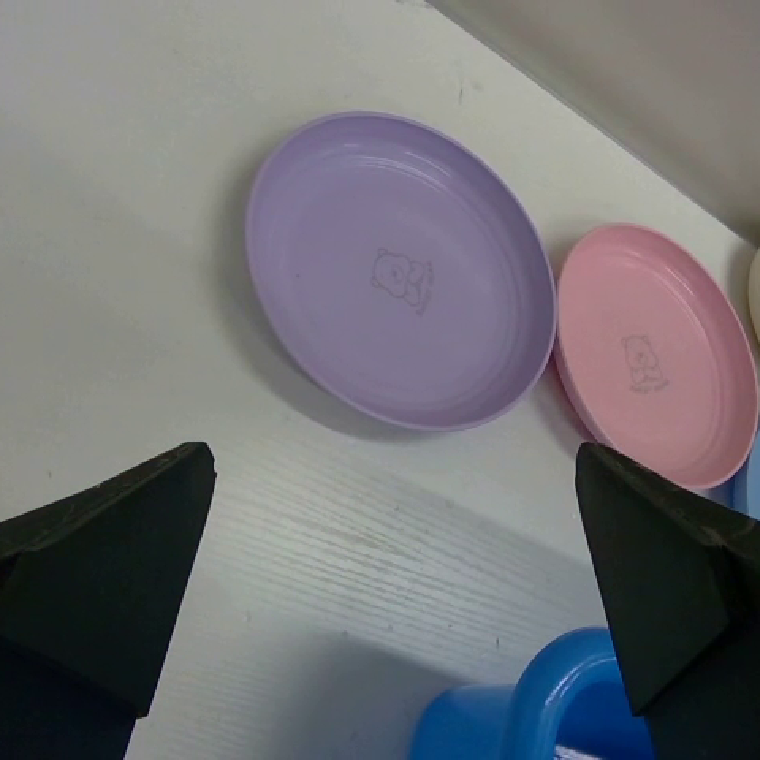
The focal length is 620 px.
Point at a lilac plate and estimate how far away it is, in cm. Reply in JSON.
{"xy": [399, 268], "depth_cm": 37.6}
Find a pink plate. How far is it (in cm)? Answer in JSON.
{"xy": [653, 349], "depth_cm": 46.5}
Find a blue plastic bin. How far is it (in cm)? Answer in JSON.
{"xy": [569, 700], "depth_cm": 20.6}
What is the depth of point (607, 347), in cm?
44.1
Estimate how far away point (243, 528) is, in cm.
29.3
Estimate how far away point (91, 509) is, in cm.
9.8
